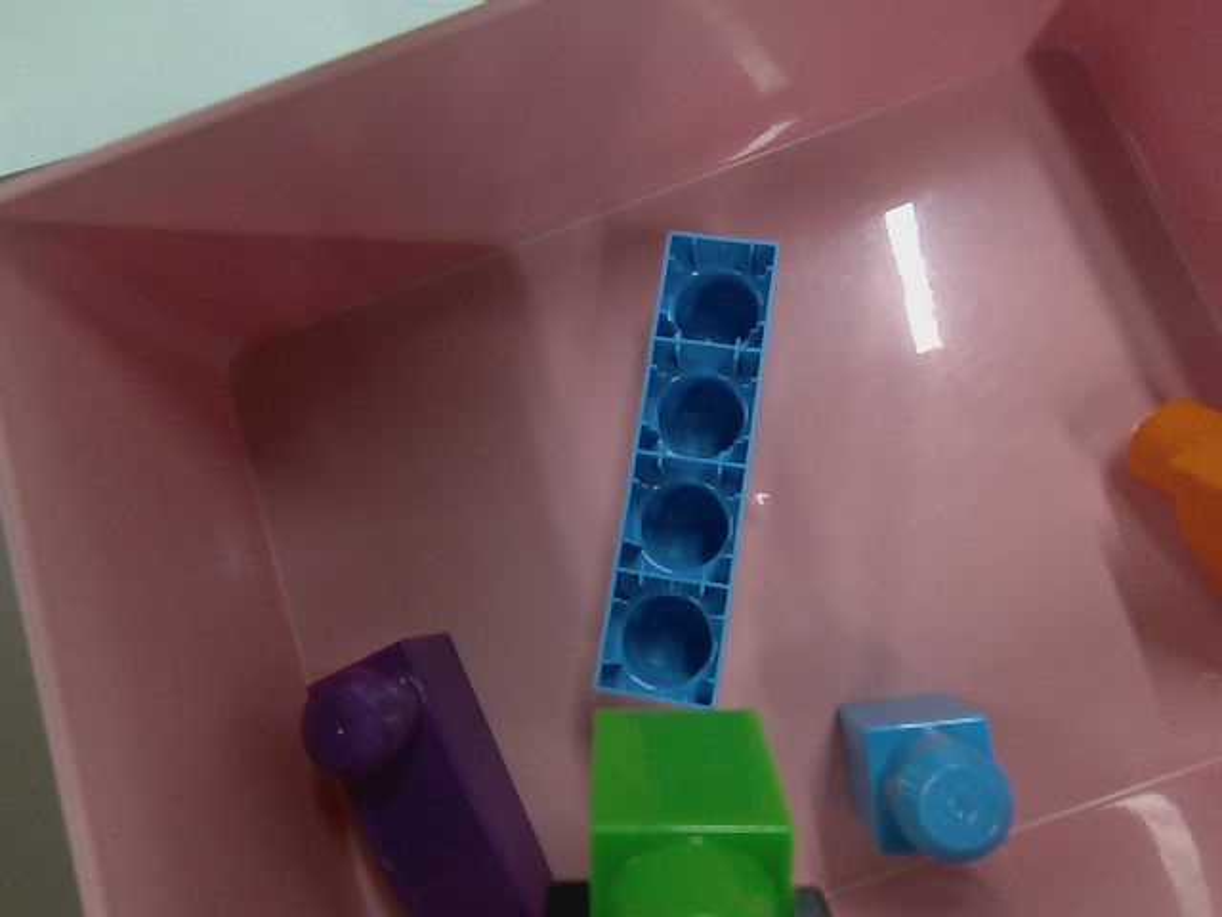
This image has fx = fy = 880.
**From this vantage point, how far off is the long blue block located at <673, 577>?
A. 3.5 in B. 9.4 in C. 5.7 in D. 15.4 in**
B.

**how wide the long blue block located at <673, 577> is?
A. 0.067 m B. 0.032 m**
B.

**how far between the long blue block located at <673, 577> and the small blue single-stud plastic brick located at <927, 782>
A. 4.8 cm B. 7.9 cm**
B.

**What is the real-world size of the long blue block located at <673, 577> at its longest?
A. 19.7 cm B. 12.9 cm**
B.

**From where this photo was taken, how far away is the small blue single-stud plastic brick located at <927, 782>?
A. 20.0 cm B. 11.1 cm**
A.

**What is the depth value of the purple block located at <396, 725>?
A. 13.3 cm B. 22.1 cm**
B.

